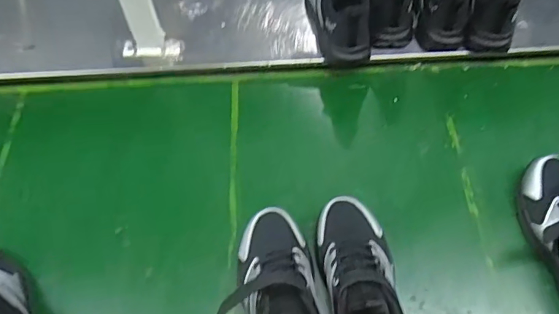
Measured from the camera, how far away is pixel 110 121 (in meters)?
0.73

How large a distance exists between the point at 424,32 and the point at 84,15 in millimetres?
544

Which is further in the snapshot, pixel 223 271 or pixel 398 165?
pixel 398 165

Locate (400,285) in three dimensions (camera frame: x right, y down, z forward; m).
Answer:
(0.155, 0.163, 0.577)

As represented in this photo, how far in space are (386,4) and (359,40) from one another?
0.255 feet

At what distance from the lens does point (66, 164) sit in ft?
2.27

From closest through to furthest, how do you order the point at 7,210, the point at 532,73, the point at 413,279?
the point at 413,279, the point at 7,210, the point at 532,73

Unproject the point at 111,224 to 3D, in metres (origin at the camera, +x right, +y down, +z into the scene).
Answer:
(-0.222, 0.091, 0.647)

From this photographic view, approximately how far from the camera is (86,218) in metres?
0.65

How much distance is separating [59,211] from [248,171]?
0.26 m

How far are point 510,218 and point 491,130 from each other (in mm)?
148

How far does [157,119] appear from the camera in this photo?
738 millimetres

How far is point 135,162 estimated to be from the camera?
699mm

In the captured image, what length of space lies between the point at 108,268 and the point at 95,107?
0.846 feet

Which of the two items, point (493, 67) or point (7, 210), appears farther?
point (493, 67)

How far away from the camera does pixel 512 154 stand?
0.67 meters

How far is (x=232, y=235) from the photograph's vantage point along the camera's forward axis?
0.63 meters

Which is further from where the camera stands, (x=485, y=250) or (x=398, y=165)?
(x=398, y=165)

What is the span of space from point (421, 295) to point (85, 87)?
1.954ft

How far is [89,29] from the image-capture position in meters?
0.78

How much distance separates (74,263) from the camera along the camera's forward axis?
2.043ft

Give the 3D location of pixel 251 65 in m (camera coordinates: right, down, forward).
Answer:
(-0.044, -0.149, 0.772)

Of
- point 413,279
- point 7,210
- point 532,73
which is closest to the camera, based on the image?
point 413,279
